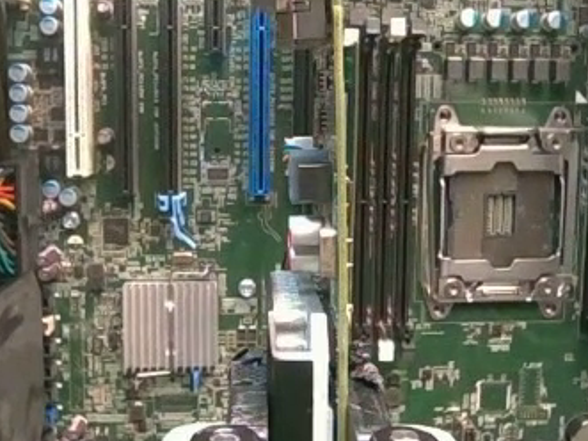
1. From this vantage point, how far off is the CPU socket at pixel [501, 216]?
The CPU socket at pixel [501, 216] sits about 33.8 centimeters away.
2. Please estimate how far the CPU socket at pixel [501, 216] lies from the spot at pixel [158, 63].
Around 17.7 centimeters, point to point.
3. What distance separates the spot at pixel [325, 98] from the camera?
Depth: 32.1 centimeters.
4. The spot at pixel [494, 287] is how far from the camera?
I'd estimate 34.2 centimeters.
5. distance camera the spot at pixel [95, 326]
33.2 centimeters.
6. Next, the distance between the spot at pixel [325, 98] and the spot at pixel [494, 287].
It comes to 12.2 centimeters.
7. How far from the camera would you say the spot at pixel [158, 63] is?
The camera is 31.3 centimeters from the spot at pixel [158, 63].
